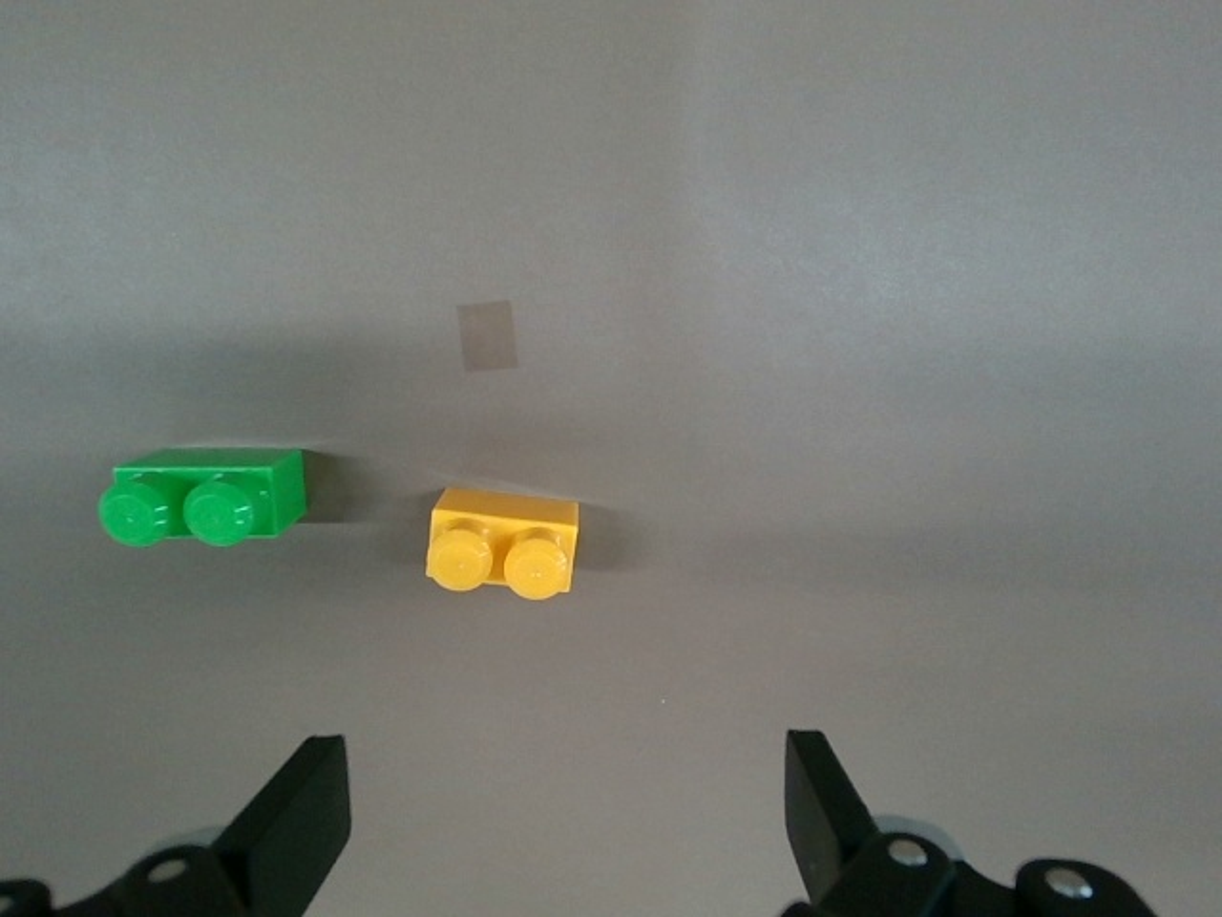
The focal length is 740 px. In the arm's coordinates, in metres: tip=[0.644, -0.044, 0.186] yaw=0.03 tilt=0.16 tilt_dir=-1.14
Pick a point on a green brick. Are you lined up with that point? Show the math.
Green brick: at (222, 497)
Spot straight below the gripper: (569, 527)
Offset right in the image ≈ -0.133 m
Offset up in the image ≈ 0.025 m
Image right, in the arm's axes = (cos(yaw), sin(yaw)) = (cos(0.03), sin(0.03)) = (1.000, 0.030)
Image up, in the arm's axes = (-sin(yaw), cos(yaw)) = (-0.030, 1.000)
Move = offset right * image right + offset up * image up = -0.133 * (1.000, 0.030) + 0.025 * (-0.030, 1.000) = (-0.134, 0.021) m
New position = tip + move = (0.644, -0.044) + (-0.134, 0.021) = (0.510, -0.023) m
Length of the move = sqrt((-0.134)^2 + 0.021^2) = 0.136 m
Lined up (within 0.02 m)? 0.136 >= 0.02, so no
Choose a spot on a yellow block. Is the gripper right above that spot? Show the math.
Yellow block: at (503, 539)
Spot straight below the gripper: (569, 527)
Offset right in the image ≈ -0.029 m
Offset up in the image ≈ -0.003 m
Image right, in the arm's axes = (cos(yaw), sin(yaw)) = (cos(0.03), sin(0.03)) = (1.000, 0.030)
Image up, in the arm's axes = (-sin(yaw), cos(yaw)) = (-0.030, 1.000)
Move = offset right * image right + offset up * image up = -0.029 * (1.000, 0.030) + (-0.003) * (-0.030, 1.000) = (-0.029, -0.004) m
New position = tip + move = (0.644, -0.044) + (-0.029, -0.004) = (0.615, -0.048) m
Length of the move = sqrt((-0.029)^2 + (-0.004)^2) = 0.029 m
Lined up (within 0.02 m)? 0.029 >= 0.02, so no
